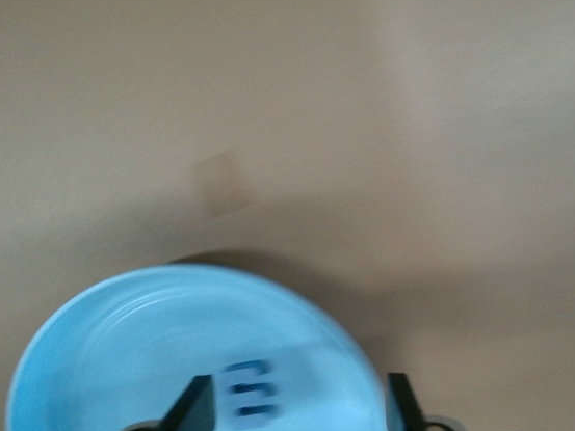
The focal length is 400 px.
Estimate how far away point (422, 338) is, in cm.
21.4
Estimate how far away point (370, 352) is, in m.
0.216
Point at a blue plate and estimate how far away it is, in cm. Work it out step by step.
Location: (109, 362)
Edge pixels: (16, 373), (374, 373)
Apparent size = 374 - 16 = 358 px
Actual size ≈ 17.7 cm
Depth = focal length * actual size / apparent size = 400 * 17.7 / 358 = 19.8 cm
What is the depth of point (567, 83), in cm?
18.9
